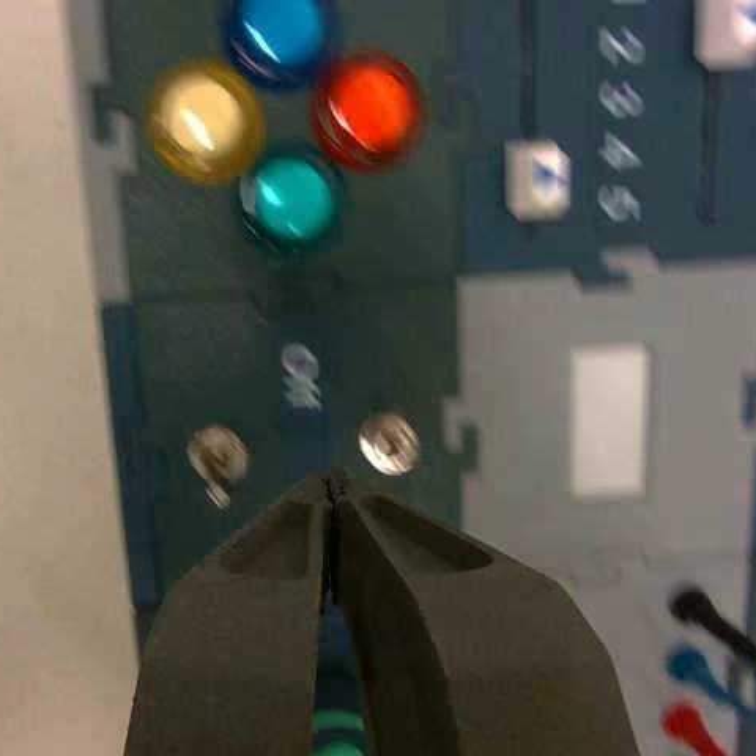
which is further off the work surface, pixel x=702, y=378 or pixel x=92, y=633 pixel x=702, y=378
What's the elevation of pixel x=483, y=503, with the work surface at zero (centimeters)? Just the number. 8.7
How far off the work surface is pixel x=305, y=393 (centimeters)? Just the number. 8.8
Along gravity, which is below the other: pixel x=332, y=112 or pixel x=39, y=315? pixel x=39, y=315
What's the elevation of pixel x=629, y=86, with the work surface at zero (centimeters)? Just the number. 8.8
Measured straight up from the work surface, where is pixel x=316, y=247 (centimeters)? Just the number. 8.8
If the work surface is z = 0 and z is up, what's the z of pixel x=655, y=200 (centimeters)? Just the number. 8.8
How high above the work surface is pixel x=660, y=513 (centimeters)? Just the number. 8.7
